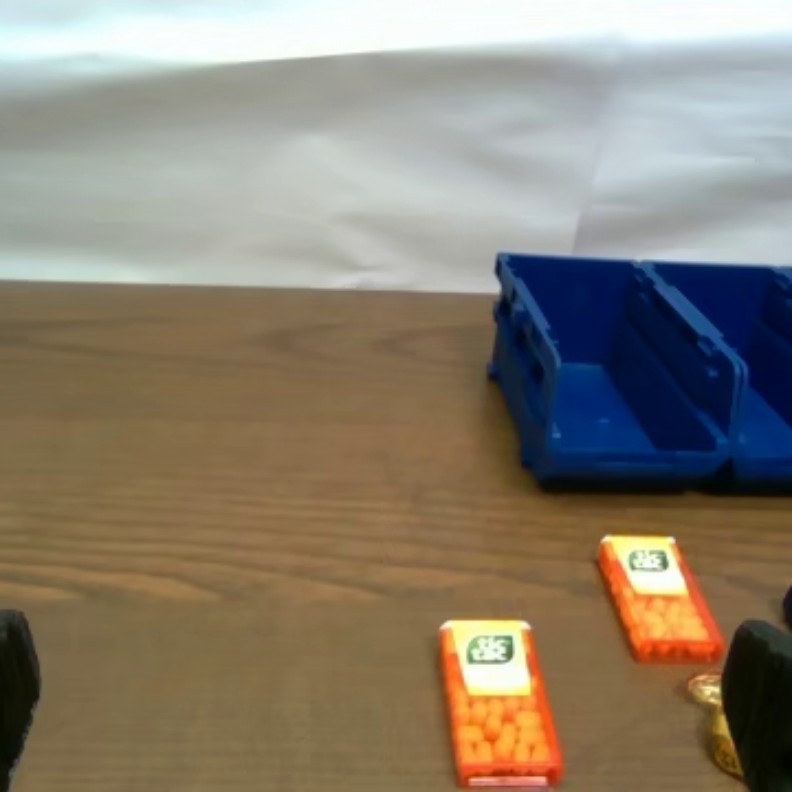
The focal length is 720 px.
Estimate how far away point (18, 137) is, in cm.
55.4
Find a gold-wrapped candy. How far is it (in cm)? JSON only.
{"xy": [705, 685], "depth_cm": 29.1}
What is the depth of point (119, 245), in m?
0.603
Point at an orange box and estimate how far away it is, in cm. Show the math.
Location: (667, 617)
Edge pixels: (636, 538), (684, 662)
Apparent size = sqrt((684 - 636)^2 + (662 - 538)^2) = 133 px
Actual size: about 6.2 cm
Depth = focal length * actual size / apparent size = 720 * 6.2 / 133 = 33.6 cm
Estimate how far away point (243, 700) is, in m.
0.279
